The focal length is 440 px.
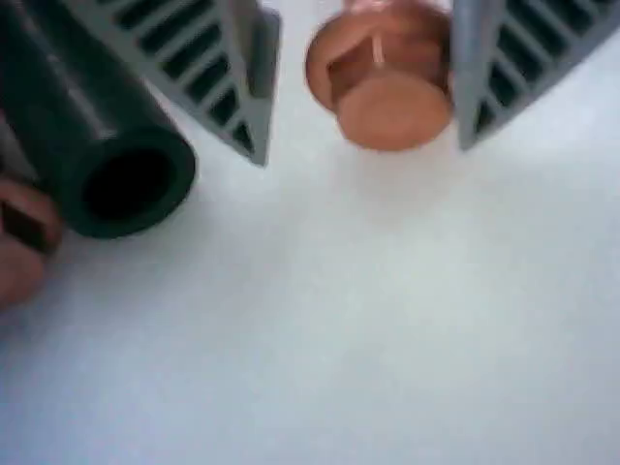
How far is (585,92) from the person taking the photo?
123 millimetres

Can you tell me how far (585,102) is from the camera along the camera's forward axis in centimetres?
12.4

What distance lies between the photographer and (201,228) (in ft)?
0.434

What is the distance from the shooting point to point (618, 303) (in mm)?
153

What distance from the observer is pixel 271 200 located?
0.428ft

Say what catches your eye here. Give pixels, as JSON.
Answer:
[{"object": "black sleeve", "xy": [116, 165]}]

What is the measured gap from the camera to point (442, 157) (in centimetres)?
13.1
